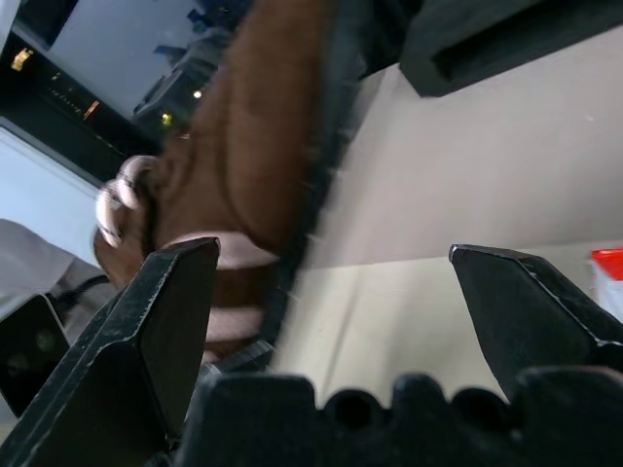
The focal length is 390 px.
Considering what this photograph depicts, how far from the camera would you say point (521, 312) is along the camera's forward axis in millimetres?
73

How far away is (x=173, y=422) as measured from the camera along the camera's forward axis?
0.220ft

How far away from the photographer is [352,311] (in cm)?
35.5

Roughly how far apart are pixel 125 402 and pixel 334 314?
31.5 cm

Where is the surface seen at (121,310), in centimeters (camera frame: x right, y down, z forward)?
(-3.0, 1.3, 6.2)

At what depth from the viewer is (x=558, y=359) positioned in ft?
0.211

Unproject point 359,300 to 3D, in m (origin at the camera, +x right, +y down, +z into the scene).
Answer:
(0.049, 0.062, 0.357)

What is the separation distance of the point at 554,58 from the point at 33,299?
17.76 inches

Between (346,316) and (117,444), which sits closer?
(117,444)

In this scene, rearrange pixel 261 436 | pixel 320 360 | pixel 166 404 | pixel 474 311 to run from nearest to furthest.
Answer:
pixel 261 436, pixel 166 404, pixel 474 311, pixel 320 360

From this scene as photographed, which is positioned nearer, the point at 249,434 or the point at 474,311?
the point at 249,434

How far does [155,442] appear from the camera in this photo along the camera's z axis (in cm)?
6.7

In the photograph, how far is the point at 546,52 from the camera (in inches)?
14.03

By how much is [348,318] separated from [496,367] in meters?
0.276

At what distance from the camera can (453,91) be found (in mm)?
434

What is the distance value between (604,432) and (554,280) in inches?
1.16

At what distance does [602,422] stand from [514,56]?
0.413m

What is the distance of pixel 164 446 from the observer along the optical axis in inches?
2.65

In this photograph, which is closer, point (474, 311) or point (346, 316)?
point (474, 311)

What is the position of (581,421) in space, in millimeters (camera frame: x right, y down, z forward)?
(34, 23, 47)

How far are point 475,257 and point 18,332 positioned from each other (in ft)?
0.585

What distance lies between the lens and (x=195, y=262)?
0.084 metres

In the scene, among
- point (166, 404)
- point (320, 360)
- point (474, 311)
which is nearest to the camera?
point (166, 404)
